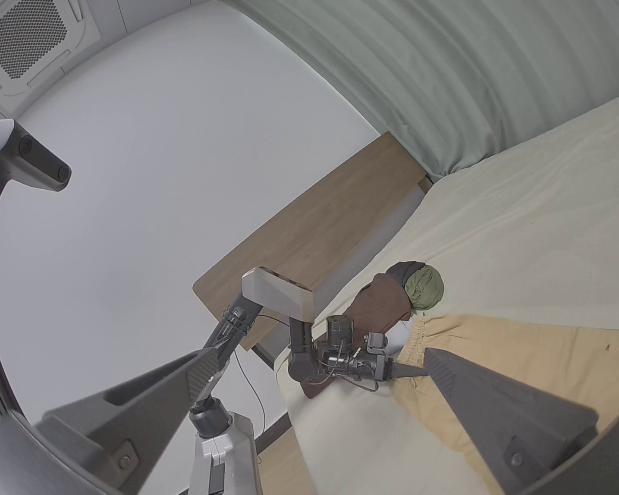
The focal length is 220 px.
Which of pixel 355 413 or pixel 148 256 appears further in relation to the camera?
pixel 148 256

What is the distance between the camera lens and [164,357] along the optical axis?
2.940ft

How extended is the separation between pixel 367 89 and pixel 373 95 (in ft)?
0.198

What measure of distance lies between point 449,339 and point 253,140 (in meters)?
1.263

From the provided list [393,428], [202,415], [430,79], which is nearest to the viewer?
[393,428]

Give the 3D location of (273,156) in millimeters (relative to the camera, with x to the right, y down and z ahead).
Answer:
(-205, -504, 1184)

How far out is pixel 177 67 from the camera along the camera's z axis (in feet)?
3.578

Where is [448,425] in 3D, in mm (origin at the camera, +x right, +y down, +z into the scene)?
(183, 242, 220)

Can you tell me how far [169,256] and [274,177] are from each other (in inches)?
26.38

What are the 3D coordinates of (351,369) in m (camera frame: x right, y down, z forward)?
(0.082, 0.243, 0.408)

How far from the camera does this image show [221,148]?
1115 mm

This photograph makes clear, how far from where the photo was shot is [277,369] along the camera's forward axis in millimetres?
852

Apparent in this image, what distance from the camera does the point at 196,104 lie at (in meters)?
1.101

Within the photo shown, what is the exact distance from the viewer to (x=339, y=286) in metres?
1.122

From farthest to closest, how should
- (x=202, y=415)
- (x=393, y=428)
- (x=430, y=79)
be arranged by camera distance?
(x=430, y=79) → (x=202, y=415) → (x=393, y=428)

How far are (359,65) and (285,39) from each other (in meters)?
0.659

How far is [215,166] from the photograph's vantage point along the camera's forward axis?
3.585ft

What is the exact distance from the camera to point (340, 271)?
44.70 inches

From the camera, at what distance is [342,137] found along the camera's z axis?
1320mm

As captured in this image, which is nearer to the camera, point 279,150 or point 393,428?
point 393,428

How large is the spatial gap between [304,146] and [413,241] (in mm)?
816

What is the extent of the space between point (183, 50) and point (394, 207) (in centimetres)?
181.7
